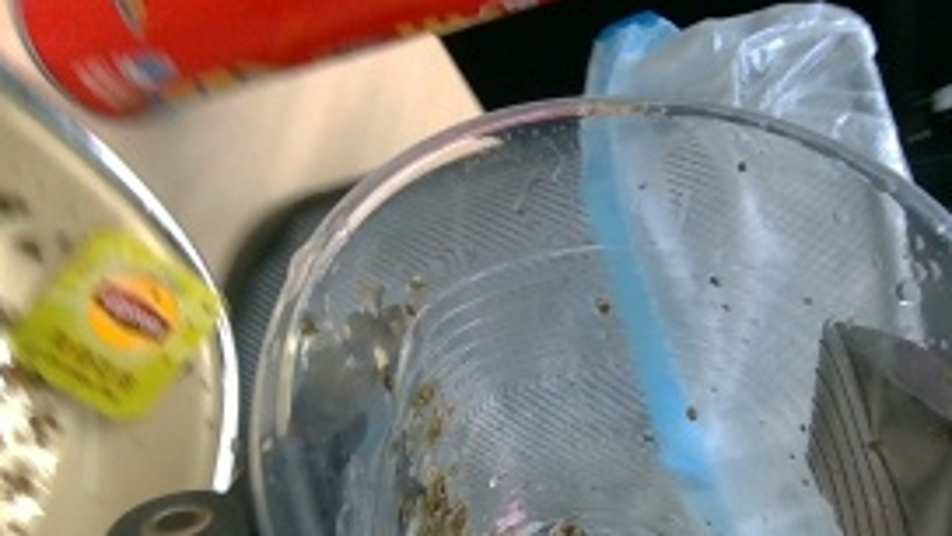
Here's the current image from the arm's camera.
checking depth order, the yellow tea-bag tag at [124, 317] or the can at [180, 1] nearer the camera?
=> yellow tea-bag tag
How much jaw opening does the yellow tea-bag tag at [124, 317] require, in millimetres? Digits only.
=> 28
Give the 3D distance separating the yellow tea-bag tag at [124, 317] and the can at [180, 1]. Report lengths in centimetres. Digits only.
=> 14.6
